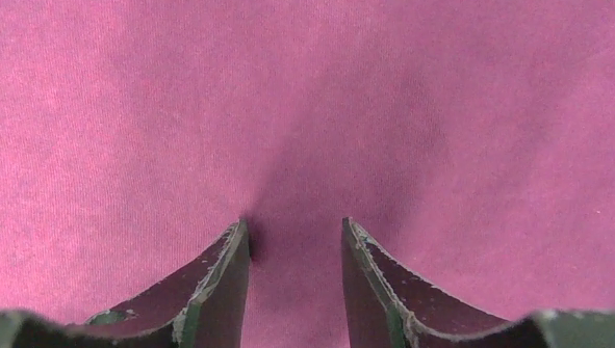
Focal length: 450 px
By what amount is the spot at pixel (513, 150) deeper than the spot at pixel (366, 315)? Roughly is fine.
My estimate is 72 millimetres.
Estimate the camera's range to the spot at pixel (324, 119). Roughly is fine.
It's about 150 millimetres away.
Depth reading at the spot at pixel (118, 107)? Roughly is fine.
Roughly 137 millimetres.
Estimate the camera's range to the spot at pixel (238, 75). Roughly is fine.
The depth is 142 millimetres.
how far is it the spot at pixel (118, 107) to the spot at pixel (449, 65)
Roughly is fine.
Close to 109 millimetres.
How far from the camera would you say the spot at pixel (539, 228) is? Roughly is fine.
174 millimetres, roughly.
